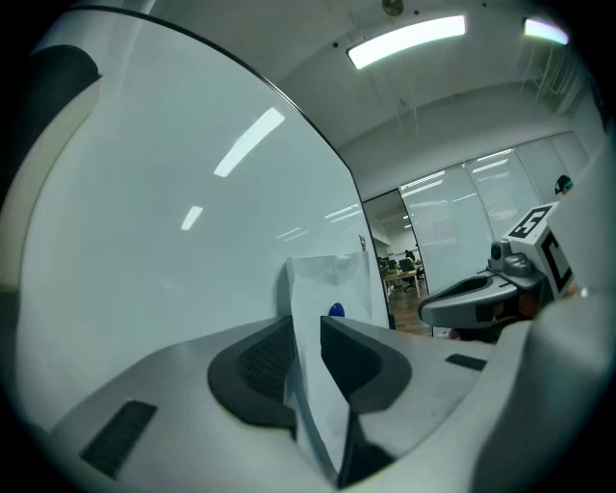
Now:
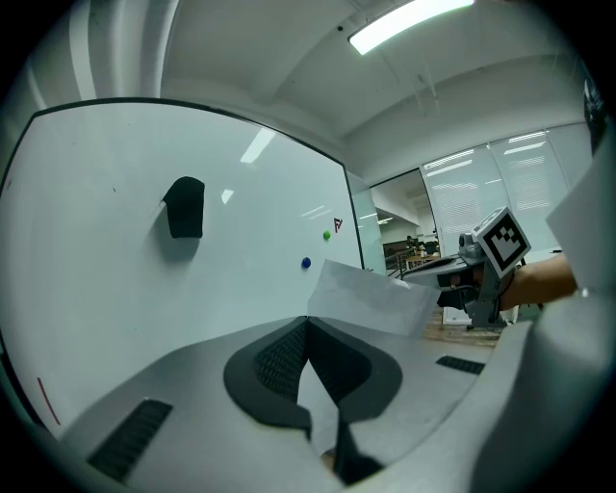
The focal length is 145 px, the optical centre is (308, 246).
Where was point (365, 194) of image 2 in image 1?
hidden
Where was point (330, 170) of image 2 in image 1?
[341, 172]
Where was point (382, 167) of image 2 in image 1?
[361, 187]
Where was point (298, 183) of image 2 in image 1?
[318, 171]
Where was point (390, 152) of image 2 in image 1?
[368, 173]
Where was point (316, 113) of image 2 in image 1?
hidden
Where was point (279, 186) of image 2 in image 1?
[293, 162]
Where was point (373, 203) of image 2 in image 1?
hidden
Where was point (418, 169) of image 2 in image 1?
[397, 190]
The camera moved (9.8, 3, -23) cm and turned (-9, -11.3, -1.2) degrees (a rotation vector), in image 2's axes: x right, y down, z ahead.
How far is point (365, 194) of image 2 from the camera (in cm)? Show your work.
In image 1: hidden, so can't triangulate
Depth ≈ 246.5 cm
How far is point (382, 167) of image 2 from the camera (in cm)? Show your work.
In image 1: (361, 187)
Lens distortion: too large to triangulate
Depth ≈ 226.6 cm
